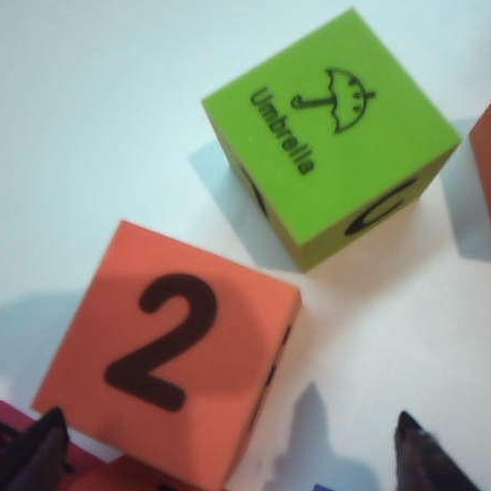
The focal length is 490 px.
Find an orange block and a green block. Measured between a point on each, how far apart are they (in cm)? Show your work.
Orange block: at (161, 370), depth ≈ 11.7 cm
Green block: at (329, 133), depth ≈ 13.1 cm
Offset in the image plane ≈ 7.2 cm
Depth offset = 13.1 - 11.7 = 1.4 cm
Distance = sqrt(offset in the image plane^2 + depth offset^2) = sqrt(7.2^2 + 1.4^2) = 7.3 cm
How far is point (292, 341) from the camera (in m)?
0.166
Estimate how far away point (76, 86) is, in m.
0.195
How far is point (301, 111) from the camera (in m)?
0.133
